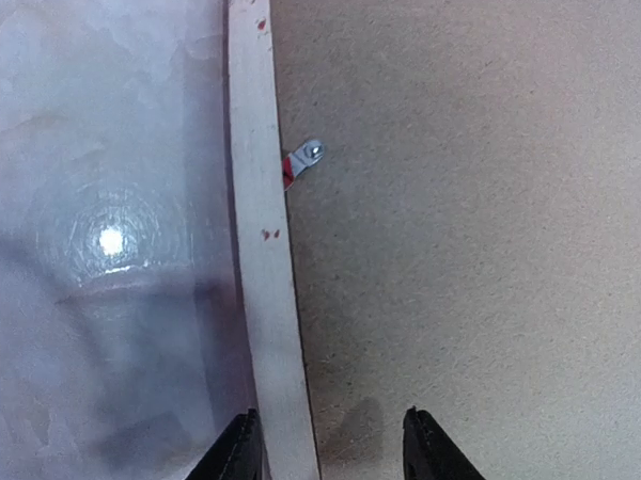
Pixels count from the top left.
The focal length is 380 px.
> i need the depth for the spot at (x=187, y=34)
About 13.0 cm.
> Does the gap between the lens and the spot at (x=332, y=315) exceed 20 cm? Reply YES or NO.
NO
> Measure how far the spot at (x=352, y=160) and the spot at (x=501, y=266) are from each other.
Roughly 6.2 cm.
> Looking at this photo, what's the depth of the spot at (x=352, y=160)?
Roughly 11.5 cm from the viewpoint.
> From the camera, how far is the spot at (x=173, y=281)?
Somewhere near 11.8 cm.
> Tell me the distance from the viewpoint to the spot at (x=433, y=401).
Roughly 11.4 cm from the viewpoint.
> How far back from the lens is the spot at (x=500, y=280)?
The camera is 11.8 cm from the spot at (x=500, y=280).
